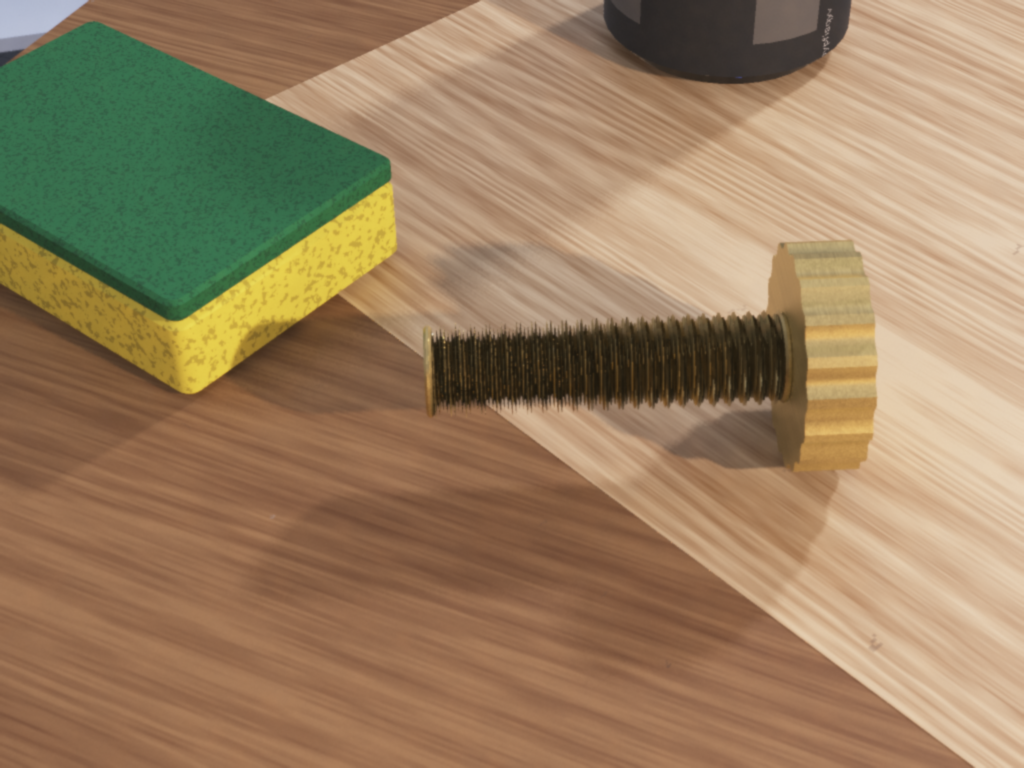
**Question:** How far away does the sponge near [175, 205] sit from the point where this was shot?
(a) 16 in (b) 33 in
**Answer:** a

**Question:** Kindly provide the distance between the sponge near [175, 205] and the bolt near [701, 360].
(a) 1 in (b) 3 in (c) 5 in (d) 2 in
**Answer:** c

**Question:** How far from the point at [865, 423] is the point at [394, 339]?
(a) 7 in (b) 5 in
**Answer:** b

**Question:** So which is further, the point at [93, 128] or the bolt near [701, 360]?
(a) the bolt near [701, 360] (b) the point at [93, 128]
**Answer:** b

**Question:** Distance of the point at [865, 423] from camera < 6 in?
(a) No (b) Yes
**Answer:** a

